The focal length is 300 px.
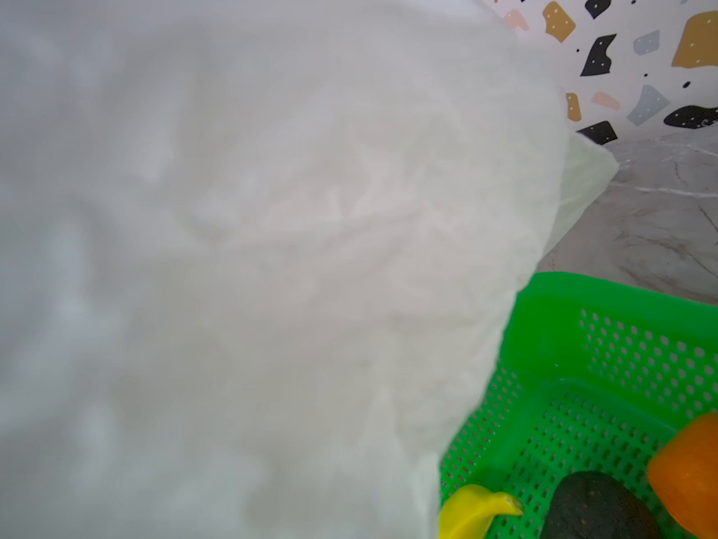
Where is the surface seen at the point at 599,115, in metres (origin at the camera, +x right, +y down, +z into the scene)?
(0.306, -0.182, 0.360)

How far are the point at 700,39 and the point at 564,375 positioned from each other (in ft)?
1.07

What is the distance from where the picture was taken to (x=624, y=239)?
0.930 ft

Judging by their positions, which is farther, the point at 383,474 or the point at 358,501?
the point at 383,474

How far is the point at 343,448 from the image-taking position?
0.10 metres

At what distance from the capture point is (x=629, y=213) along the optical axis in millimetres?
294

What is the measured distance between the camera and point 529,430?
0.801 feet

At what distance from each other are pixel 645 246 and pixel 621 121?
18.2 cm

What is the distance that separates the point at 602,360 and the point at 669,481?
0.244 ft

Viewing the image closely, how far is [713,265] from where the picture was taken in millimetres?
225

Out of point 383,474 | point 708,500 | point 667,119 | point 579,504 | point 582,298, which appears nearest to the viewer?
point 383,474

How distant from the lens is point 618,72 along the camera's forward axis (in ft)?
1.05

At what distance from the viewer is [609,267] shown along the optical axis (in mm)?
279

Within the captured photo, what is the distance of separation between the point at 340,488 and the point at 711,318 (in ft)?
0.64

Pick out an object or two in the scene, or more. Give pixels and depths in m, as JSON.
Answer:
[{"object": "darker avocado", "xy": [597, 503], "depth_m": 0.162}]

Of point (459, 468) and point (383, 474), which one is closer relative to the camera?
point (383, 474)

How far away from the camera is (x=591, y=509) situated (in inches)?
6.36

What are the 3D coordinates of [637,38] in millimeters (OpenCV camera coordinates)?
(290, -223, 292)
